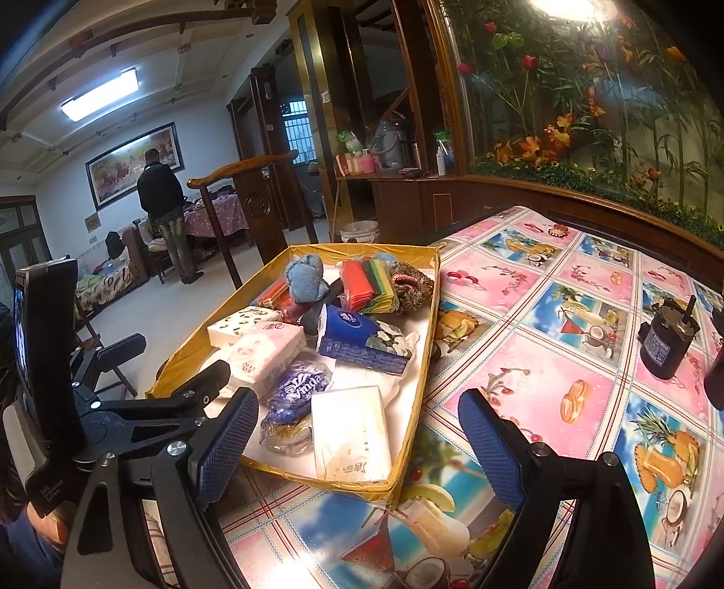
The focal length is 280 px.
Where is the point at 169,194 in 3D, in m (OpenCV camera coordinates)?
(-2.026, -1.274, 2.291)

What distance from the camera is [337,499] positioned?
0.520ft

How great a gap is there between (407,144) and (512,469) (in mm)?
1871

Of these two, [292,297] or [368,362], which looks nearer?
[368,362]

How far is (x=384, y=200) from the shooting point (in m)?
1.71

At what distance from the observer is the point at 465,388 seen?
221 millimetres

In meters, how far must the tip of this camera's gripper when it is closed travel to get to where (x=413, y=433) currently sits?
0.06

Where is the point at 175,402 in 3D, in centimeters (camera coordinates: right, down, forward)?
(-9.8, 4.8, 12.0)

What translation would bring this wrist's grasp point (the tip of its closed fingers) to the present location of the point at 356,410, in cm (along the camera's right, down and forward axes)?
(-0.2, 2.7, 4.5)

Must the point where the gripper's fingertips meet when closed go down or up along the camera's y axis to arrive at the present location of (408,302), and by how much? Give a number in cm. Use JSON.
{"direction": "up", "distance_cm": 4.7}

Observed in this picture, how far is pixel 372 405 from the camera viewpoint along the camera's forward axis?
0.18 meters

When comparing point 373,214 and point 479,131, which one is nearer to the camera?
point 479,131

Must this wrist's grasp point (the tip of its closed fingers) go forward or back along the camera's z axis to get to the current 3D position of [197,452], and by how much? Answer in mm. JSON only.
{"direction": "back", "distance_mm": 62}

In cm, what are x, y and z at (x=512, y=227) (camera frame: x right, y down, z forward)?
(32.1, -17.6, 49.2)

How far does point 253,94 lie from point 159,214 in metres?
2.15

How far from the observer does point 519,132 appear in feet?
3.23

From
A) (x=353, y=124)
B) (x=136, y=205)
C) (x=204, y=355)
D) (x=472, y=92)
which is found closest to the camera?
(x=204, y=355)

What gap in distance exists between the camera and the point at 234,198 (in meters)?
3.32

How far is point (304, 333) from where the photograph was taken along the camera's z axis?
25.2 cm

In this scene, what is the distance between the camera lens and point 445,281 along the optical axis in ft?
1.22

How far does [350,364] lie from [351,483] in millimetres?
101

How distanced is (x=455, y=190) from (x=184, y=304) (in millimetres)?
2548

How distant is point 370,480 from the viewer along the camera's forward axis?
0.501 feet

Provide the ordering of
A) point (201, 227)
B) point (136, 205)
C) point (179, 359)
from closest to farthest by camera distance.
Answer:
1. point (179, 359)
2. point (201, 227)
3. point (136, 205)

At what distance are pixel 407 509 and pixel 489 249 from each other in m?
0.42

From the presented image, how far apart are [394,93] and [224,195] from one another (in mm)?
2935

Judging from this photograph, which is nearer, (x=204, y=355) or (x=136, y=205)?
(x=204, y=355)
